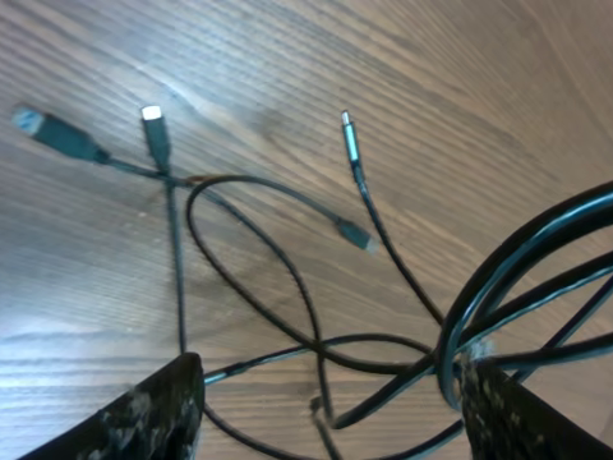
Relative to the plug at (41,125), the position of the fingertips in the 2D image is lower.
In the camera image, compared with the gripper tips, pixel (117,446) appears lower.
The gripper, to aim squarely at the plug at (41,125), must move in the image up.
